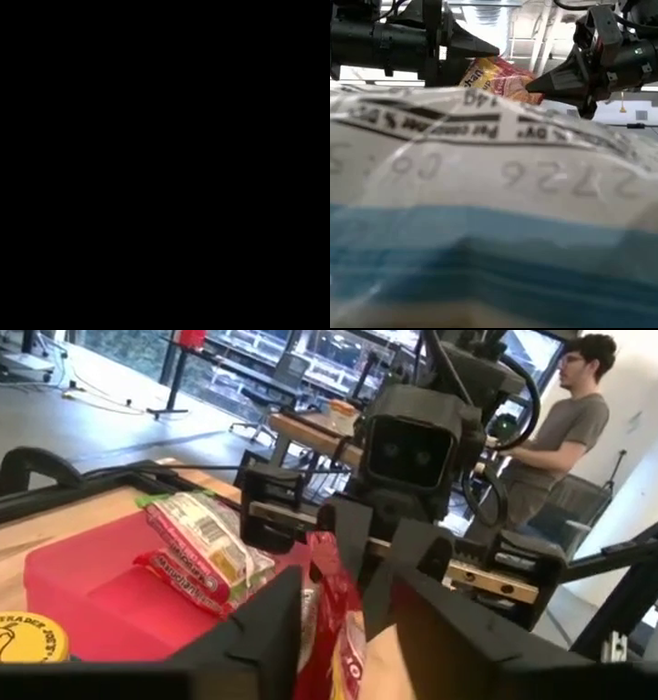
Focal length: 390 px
A straight line from the surface at (62, 466) to the surface at (449, 369) would be 47.5cm long.
From the lens, the surface at (449, 369) is about 24.5cm away.
Between the surface at (62, 466) and the surface at (630, 360), the lens is nearest to the surface at (62, 466).
From the viewpoint, the surface at (15, 420) is farther than the surface at (433, 679) by approximately 255.3cm.
Of the two, the surface at (109, 576) and the surface at (390, 667), the one nearest the camera is the surface at (109, 576).
Measured in 3D, the distance from the surface at (433, 679) to the surface at (109, 576) is 39.4cm.
distance from the surface at (630, 360) to the surface at (15, 420) is roughly 504.6cm
